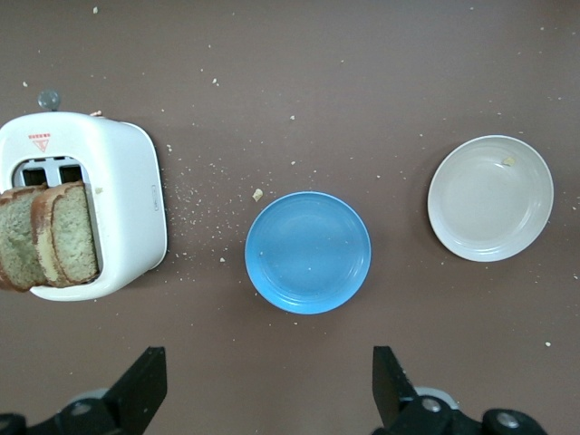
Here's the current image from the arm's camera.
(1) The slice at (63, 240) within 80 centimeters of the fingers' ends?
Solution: Yes.
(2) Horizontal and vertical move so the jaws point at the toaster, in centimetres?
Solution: 26.0 centimeters left, then 12.3 centimeters up.
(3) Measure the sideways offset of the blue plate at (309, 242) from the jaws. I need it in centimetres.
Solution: 3.6 centimeters right.
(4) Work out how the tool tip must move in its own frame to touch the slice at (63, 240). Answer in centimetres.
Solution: 23.2 centimeters left, then 2.4 centimeters up, then 20.6 centimeters forward.
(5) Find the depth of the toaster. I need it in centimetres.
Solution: 39.1 centimeters.
